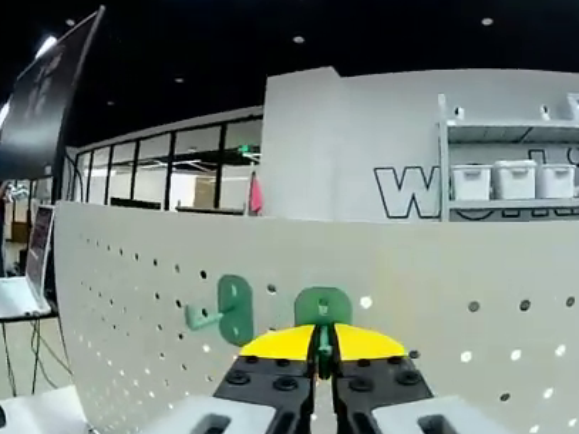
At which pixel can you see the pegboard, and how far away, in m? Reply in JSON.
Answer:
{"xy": [529, 319], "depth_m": 0.102}

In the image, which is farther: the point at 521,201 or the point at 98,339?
the point at 521,201

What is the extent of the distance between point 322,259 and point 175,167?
4.563m

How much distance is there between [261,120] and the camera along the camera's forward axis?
3.635 metres

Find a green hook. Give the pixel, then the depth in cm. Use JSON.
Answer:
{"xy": [323, 305], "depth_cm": 12.5}

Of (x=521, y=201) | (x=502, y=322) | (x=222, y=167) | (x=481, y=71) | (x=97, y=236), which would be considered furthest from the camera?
(x=222, y=167)

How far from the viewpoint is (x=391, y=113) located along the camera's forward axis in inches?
98.97

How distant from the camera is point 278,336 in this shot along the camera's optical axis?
101 mm

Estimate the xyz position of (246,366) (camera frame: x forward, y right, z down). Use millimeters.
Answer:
(80, -13, 44)

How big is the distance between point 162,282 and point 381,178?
2.528 metres

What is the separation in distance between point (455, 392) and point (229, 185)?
12.753ft

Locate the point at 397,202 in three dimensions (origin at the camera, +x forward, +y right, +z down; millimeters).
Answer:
(2474, 927, -112)

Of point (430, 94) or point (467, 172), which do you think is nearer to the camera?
point (467, 172)

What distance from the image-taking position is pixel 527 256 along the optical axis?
10.4 centimetres

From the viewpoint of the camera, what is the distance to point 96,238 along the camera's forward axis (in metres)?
0.258

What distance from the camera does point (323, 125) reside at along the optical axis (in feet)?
8.737

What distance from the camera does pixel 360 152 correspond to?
8.599ft

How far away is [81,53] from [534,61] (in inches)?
126.58

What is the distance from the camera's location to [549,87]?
1818 mm

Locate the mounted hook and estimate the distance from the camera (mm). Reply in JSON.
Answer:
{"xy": [228, 303], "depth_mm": 176}
